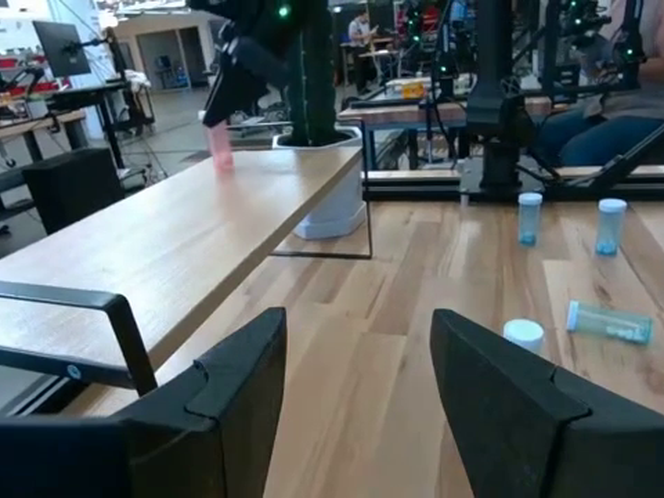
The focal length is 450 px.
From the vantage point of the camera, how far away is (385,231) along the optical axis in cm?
66.2

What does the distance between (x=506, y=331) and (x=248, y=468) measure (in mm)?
291

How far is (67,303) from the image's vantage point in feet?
0.59

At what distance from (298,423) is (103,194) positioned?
134.43 inches

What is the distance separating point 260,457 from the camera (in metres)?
0.08

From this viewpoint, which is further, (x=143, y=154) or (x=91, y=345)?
(x=143, y=154)

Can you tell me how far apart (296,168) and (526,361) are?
41.0 cm

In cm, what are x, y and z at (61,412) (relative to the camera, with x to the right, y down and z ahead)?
(-23.4, 14.2, 37.9)

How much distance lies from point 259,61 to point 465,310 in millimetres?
335

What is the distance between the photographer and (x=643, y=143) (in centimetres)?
63.0

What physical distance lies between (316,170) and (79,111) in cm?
370.2

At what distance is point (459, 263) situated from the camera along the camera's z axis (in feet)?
1.80

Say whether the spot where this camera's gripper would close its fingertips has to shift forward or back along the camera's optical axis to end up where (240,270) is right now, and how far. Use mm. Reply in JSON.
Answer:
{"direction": "forward", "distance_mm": 163}

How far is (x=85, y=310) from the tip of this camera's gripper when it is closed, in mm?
195

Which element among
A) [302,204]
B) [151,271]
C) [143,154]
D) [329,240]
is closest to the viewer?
[151,271]

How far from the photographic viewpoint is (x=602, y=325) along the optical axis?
1.288ft

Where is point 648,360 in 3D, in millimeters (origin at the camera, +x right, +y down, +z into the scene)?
(257, 91, 363)

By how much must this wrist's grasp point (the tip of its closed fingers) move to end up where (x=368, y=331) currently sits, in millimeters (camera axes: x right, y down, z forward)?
(27, 61, 333)

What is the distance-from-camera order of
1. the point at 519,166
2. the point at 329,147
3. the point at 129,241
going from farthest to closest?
the point at 519,166 → the point at 329,147 → the point at 129,241

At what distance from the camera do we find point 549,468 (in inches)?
2.46

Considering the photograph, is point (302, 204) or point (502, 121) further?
point (502, 121)

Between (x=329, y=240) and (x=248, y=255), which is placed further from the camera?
(x=329, y=240)

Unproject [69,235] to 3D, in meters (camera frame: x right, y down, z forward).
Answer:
(-0.210, -0.011, 0.353)

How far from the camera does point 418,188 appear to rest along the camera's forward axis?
76.8cm

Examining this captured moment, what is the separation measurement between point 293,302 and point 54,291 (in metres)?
0.33

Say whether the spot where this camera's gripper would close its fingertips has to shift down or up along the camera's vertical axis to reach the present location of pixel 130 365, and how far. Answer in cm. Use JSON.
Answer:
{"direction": "down", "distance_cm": 2.9}

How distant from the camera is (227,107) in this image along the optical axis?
47.8cm
